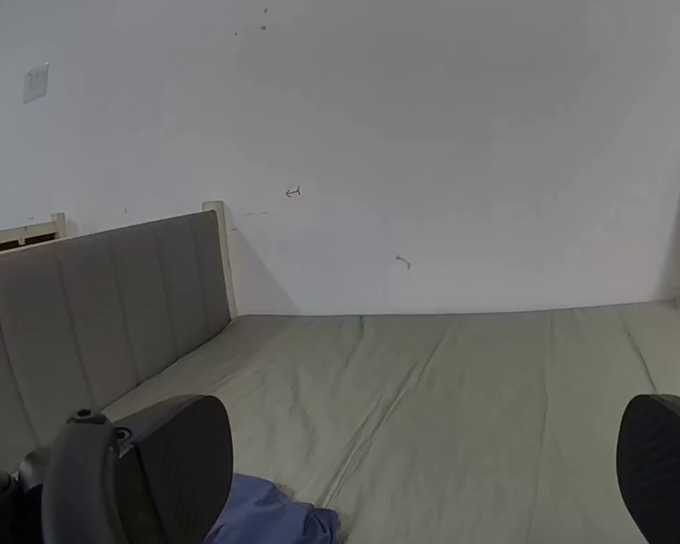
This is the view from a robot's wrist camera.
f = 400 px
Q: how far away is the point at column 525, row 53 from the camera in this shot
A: Approx. 93.0cm
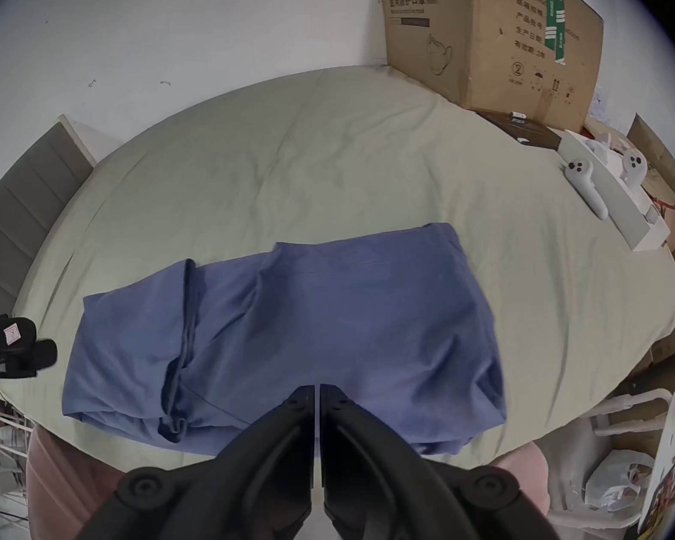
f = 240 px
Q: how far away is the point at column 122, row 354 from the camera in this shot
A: Approx. 16.9cm
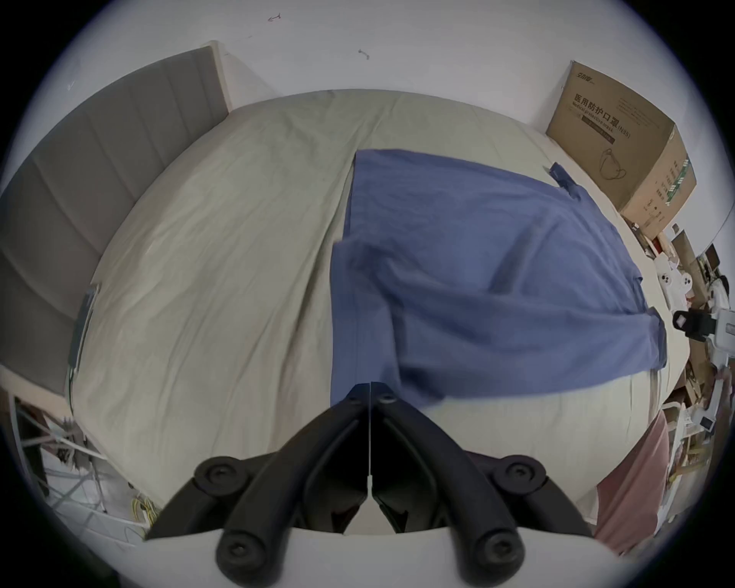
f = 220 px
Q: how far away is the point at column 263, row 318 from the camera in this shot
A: Approx. 17.3cm
